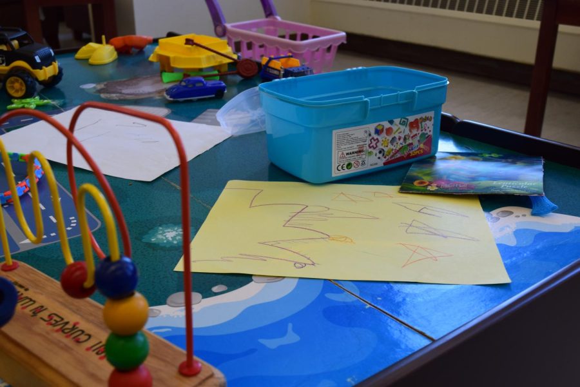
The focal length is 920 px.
The straight-line distance between the yellow paper at pixel <345, 235> and the colorful picture book at pixel <475, 174> is one hundred ninety-four millimetres.
Seen from the camera, the spot at pixel <145, 181> lies at a depth of one thousand five millimetres.
The camera's distance to the spot at pixel <516, 245> comes out to eight hundred sixty-seven millimetres.
In camera coordinates, the colorful picture book at pixel <475, 174> has a depth of nine hundred ninety-eight millimetres.
The camera is separated from the yellow paper at pixel <345, 235> by eight hundred eighty-eight millimetres.
From the blue plastic bin at pixel <352, 120> to the spot at pixel <516, 245> it is two hundred twenty millimetres.
The blue plastic bin at pixel <352, 120> lies at roughly nine hundred seventy-two millimetres from the camera.
